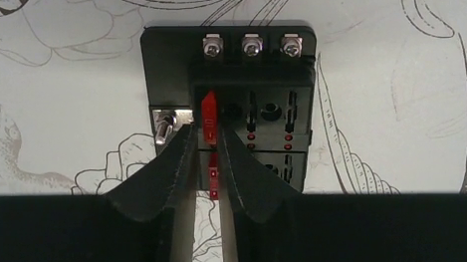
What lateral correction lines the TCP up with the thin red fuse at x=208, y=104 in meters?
right: 0.006 m
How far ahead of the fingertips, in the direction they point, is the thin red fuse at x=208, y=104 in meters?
0.009 m
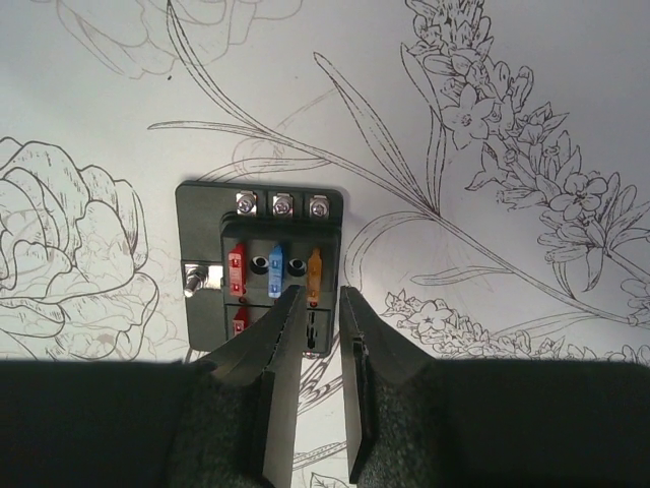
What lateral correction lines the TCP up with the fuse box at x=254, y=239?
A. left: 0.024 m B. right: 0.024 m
A
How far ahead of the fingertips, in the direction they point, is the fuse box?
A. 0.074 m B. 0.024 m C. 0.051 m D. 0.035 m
B
